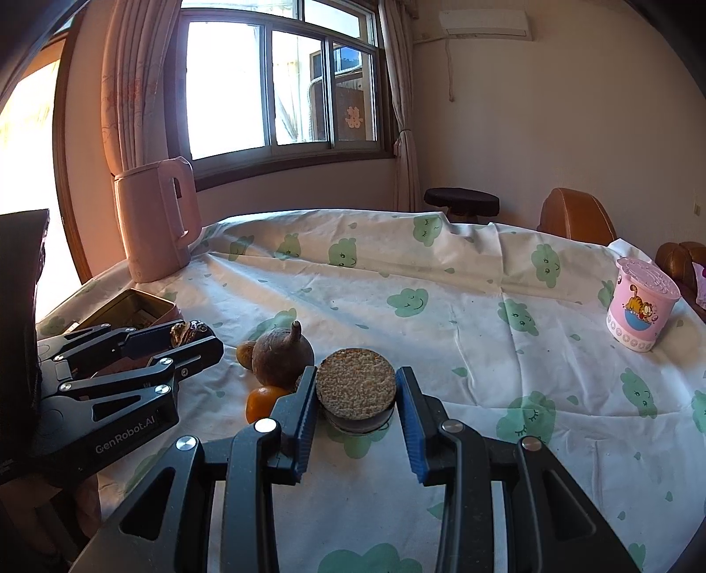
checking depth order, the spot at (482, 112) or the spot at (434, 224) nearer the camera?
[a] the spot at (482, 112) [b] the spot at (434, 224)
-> b
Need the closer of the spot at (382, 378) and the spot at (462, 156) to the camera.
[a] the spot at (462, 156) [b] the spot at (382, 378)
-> b
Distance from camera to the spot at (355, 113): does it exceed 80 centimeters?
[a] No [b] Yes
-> b
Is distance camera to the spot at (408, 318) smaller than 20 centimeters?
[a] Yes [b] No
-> b
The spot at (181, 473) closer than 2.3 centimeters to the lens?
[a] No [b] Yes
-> a
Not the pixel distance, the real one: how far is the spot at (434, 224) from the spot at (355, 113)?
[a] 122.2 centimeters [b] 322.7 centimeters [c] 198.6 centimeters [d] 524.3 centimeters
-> c
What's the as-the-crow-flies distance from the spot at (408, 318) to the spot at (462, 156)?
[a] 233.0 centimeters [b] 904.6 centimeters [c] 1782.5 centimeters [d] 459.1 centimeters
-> a
